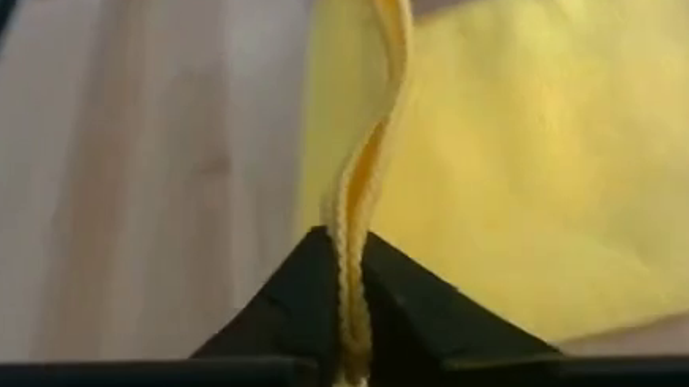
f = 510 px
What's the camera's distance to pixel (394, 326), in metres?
0.078

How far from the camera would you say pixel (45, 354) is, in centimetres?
16.8

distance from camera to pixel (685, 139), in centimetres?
17.0

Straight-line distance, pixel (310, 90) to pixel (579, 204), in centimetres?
11.1

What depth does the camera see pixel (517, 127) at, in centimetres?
18.4

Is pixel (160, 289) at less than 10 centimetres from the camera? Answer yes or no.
no

